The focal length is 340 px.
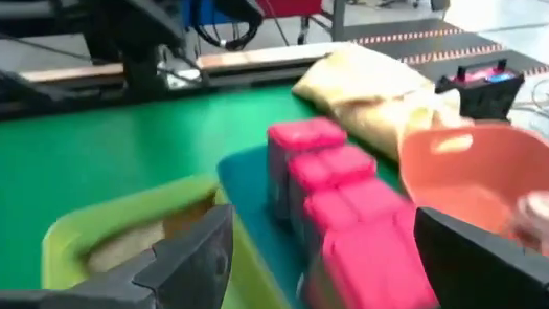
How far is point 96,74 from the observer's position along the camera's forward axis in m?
0.577

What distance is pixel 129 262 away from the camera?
69 millimetres

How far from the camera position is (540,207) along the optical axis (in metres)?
0.264

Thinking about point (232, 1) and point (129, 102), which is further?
point (129, 102)

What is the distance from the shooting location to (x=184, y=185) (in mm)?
291

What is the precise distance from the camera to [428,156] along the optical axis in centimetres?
34.2

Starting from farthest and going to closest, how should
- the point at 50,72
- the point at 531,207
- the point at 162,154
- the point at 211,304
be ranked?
the point at 50,72 → the point at 162,154 → the point at 531,207 → the point at 211,304

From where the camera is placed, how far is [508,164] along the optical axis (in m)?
0.335

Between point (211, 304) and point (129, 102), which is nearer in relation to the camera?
point (211, 304)

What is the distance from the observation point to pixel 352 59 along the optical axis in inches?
20.22

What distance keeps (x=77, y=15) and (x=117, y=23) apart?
3.4cm

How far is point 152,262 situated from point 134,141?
0.421m

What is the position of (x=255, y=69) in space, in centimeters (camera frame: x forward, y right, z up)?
(63.0, -3.3, 15.6)

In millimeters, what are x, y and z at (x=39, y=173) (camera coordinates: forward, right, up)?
(405, -271, -22)

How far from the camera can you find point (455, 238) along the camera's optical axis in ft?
0.267

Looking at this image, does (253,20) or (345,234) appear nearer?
(345,234)

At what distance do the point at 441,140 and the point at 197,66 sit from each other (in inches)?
15.89

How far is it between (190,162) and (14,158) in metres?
0.215

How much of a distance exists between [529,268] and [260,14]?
0.886 feet

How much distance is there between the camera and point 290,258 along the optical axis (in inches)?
11.85

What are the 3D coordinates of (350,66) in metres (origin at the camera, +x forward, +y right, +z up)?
(0.498, 0.114, 0.130)

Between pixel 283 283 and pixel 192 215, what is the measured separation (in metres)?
0.099

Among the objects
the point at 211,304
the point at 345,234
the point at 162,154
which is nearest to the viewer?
the point at 211,304
